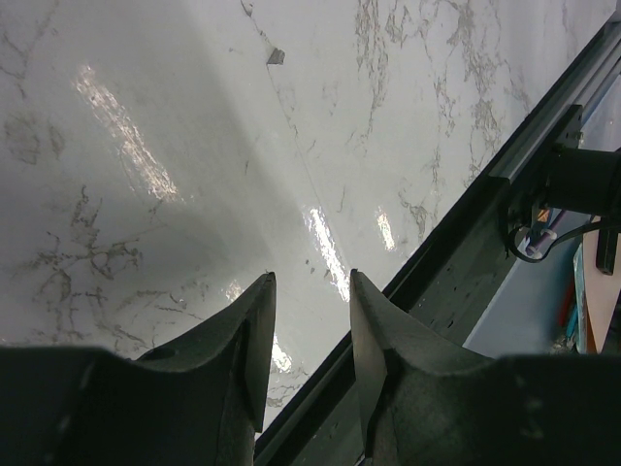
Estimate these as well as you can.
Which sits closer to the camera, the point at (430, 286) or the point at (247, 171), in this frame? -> the point at (247, 171)
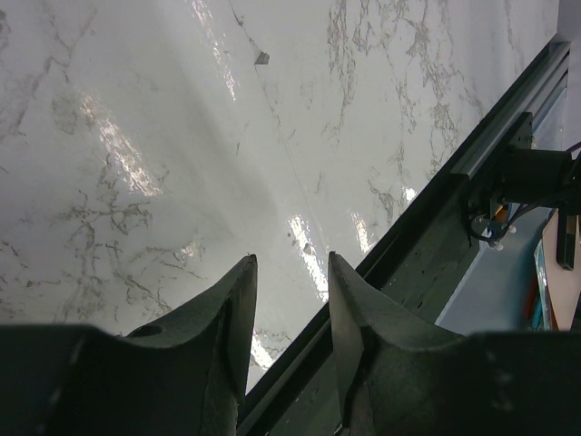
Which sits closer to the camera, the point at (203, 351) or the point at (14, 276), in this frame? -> the point at (203, 351)
